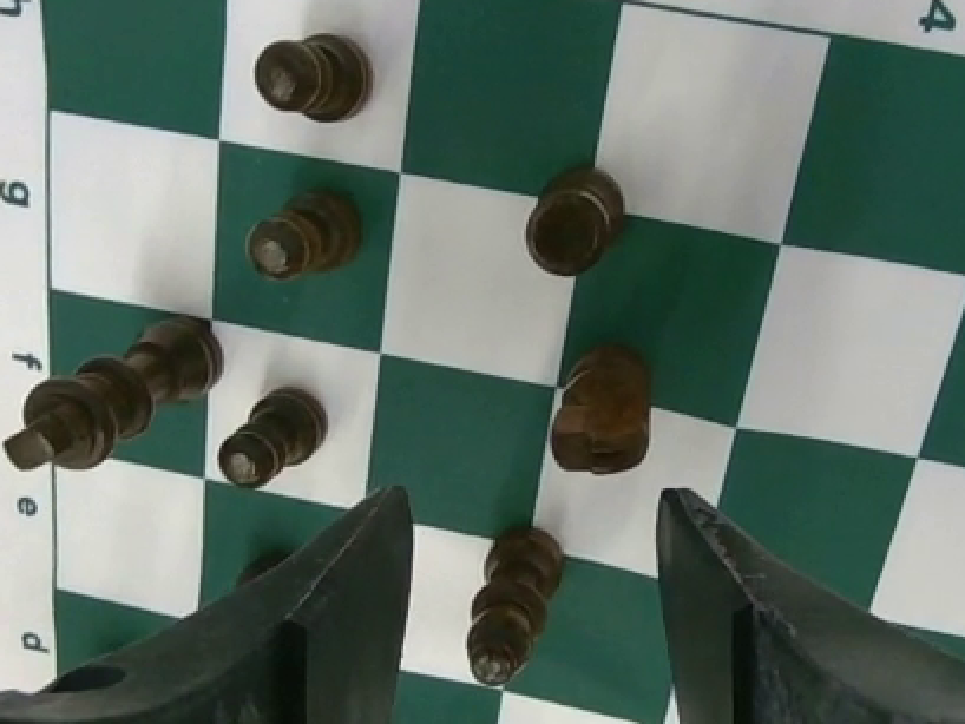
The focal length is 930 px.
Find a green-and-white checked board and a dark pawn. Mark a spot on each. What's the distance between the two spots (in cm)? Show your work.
Green-and-white checked board: at (949, 178), depth ≈ 16.7 cm
Dark pawn: at (317, 76), depth ≈ 15.3 cm
Gap in the image plane ≈ 11.3 cm
Depth gap = 16.7 - 15.3 = 1.4 cm
Distance = √(gap in the image plane² + depth gap²) = √(11.3² + 1.4²) = 11.4 cm
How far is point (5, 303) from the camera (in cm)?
20.0
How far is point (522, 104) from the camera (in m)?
0.173
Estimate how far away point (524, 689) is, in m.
0.212
